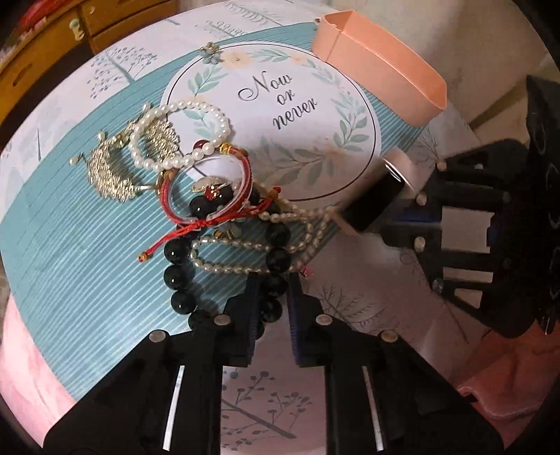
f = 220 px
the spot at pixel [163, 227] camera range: 12.6cm
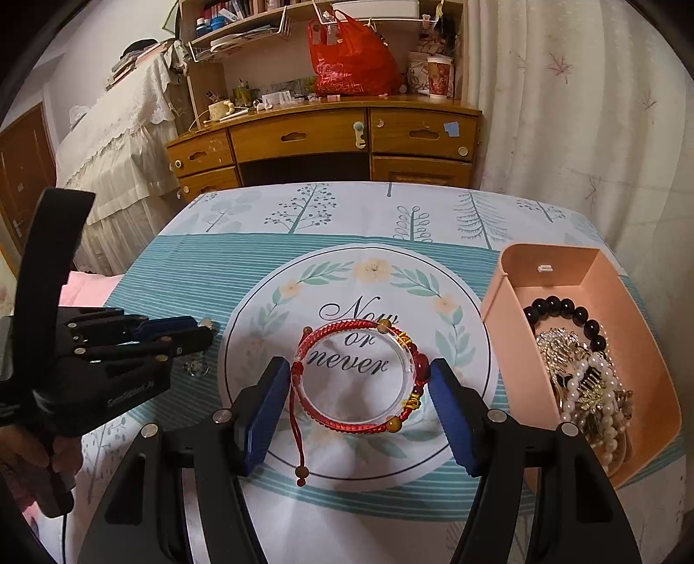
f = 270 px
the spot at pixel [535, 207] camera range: 30.4cm
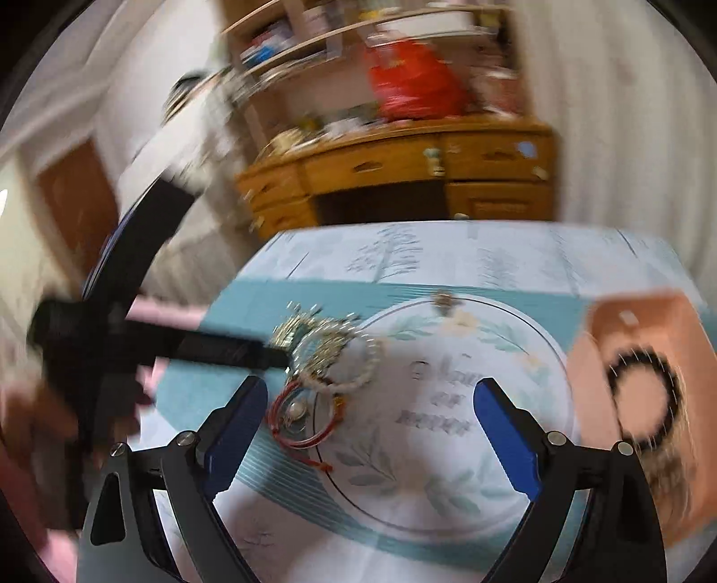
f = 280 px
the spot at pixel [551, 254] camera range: 25.4cm
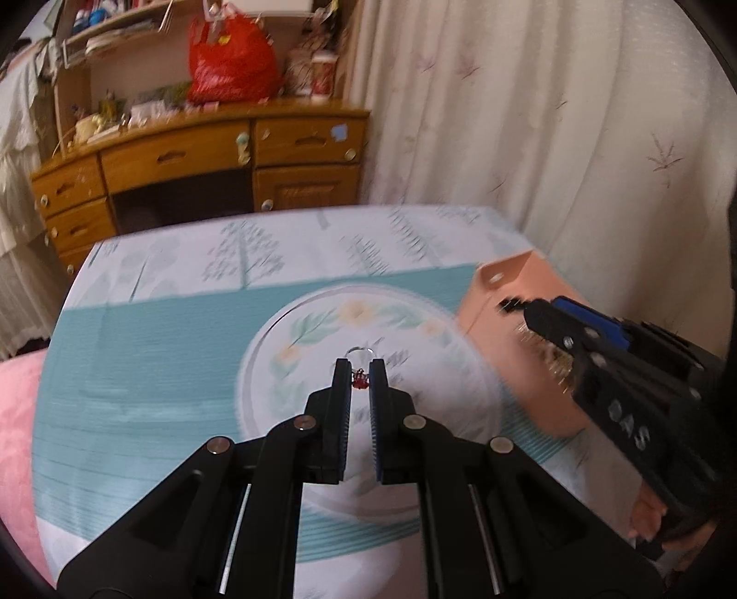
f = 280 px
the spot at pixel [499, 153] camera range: 45.8cm
